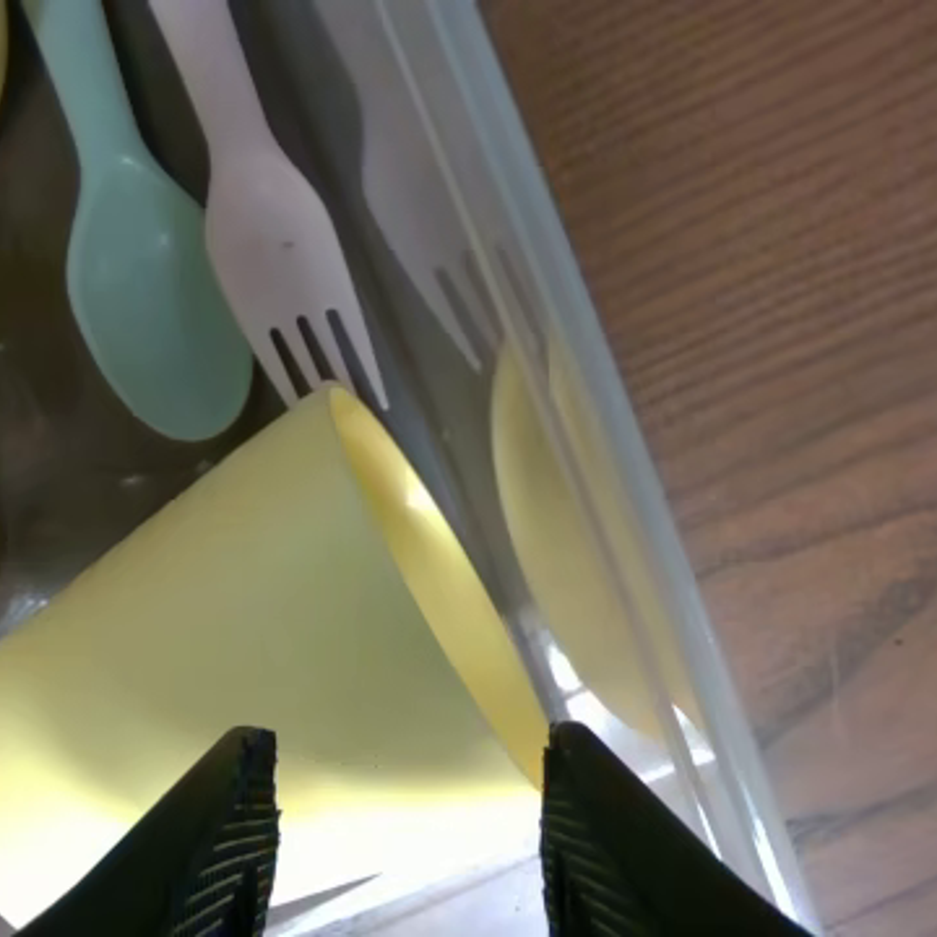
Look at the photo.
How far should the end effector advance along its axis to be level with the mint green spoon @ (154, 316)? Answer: About 9.3 cm, forward only.
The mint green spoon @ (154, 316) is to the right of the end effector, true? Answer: No.
